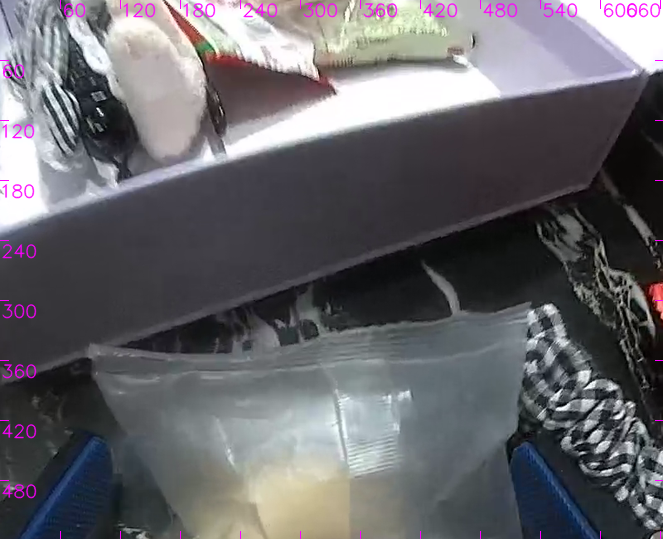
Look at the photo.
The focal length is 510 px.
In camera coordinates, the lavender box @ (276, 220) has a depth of 12 cm.
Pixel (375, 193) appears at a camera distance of 13 cm.
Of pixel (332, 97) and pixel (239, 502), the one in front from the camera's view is pixel (239, 502).
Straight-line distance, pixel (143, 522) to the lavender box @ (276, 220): 8 cm.
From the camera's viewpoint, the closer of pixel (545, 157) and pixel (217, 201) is pixel (217, 201).
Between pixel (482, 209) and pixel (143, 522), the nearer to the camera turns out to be pixel (143, 522).
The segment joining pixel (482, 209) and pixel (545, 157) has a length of 3 cm.
